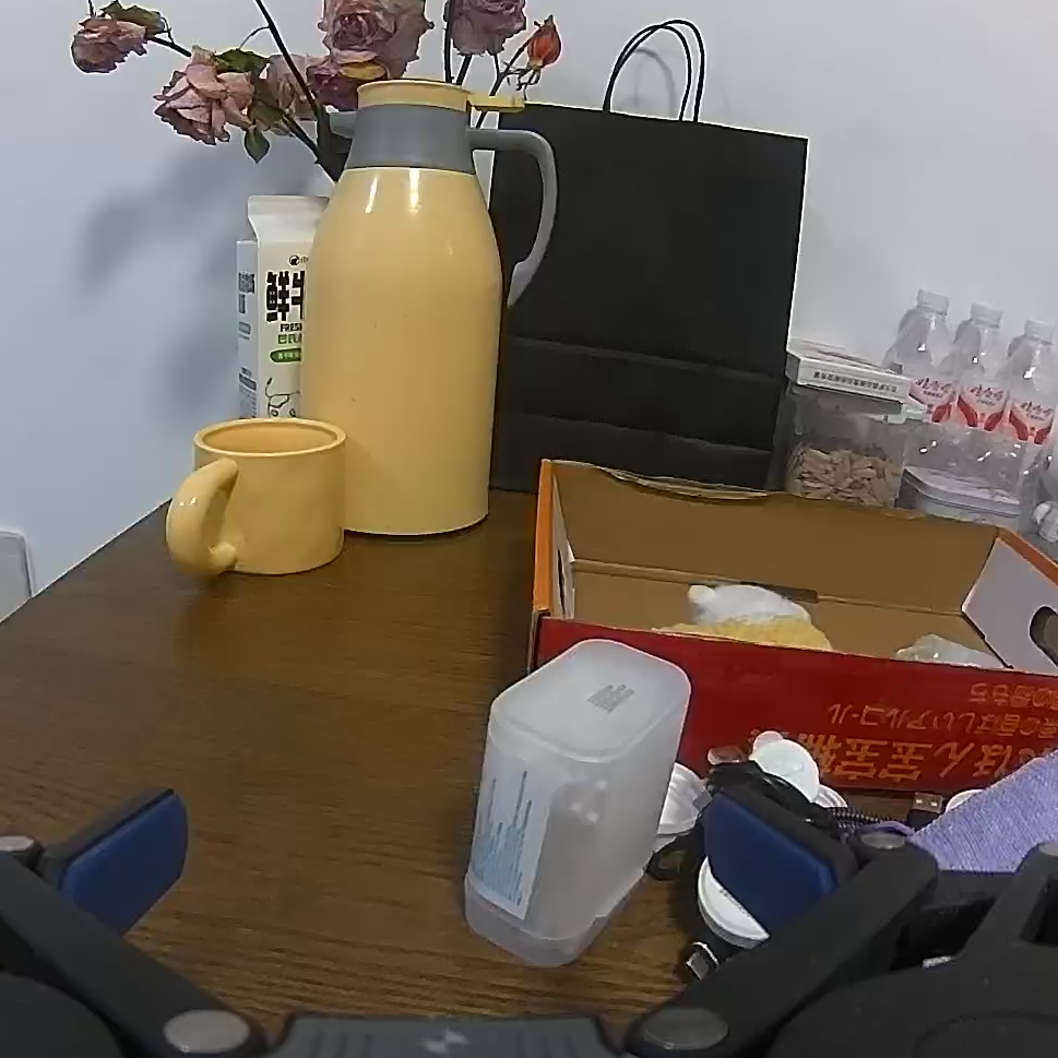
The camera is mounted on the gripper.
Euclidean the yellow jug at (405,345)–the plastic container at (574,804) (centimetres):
37
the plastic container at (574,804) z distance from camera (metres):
0.21
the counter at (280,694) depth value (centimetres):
37
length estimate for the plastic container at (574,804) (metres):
0.10
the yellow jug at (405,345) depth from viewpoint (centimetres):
51
